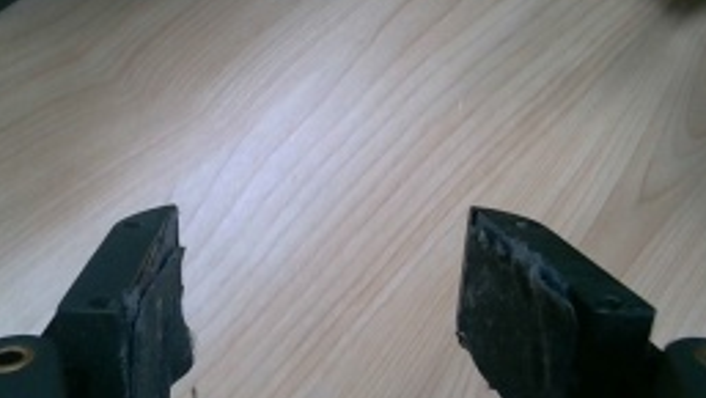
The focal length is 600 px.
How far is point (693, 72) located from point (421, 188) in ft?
0.51

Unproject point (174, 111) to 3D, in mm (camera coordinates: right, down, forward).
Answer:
(-66, -32, 214)

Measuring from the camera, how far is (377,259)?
0.704 ft

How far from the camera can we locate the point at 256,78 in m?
0.23

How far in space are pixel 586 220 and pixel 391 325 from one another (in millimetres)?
95

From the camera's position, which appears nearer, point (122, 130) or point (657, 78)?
point (122, 130)

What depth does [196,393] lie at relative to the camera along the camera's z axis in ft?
0.58

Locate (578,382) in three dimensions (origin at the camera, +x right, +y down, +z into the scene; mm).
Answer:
(27, 23, 77)

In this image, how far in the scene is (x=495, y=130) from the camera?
254 millimetres

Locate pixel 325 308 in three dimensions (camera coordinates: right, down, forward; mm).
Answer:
(-10, 37, 201)

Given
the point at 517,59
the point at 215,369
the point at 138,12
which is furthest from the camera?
the point at 517,59

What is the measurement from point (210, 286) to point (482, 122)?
0.13 meters

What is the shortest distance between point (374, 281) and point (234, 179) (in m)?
0.06

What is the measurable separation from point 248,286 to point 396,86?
4.12 inches

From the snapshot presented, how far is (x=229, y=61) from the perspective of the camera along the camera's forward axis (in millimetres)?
230

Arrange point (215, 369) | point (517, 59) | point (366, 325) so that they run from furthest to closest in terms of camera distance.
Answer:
point (517, 59)
point (366, 325)
point (215, 369)

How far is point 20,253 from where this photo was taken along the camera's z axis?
0.581ft

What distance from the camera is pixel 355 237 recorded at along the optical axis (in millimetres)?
216

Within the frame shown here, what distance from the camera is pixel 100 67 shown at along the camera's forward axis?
21.3 cm

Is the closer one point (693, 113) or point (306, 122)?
point (306, 122)

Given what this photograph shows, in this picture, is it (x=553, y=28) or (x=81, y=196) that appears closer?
(x=81, y=196)

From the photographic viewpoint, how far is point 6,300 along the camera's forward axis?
17.0 cm
